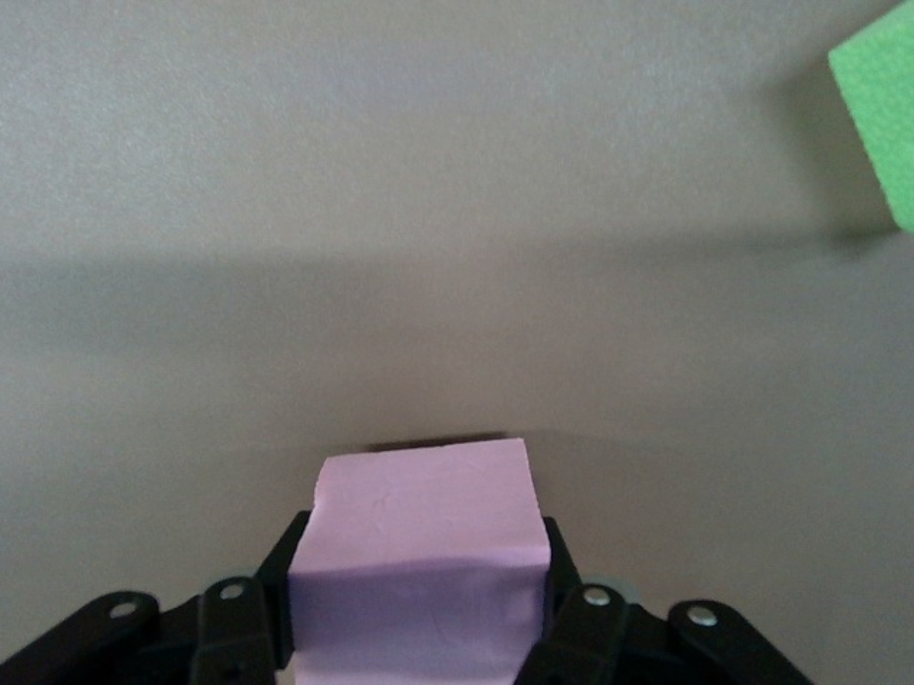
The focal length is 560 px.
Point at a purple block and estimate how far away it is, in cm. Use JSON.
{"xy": [417, 574], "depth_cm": 11.5}
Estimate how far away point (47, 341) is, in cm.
17.5
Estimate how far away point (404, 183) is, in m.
0.16
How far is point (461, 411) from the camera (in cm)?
18.2
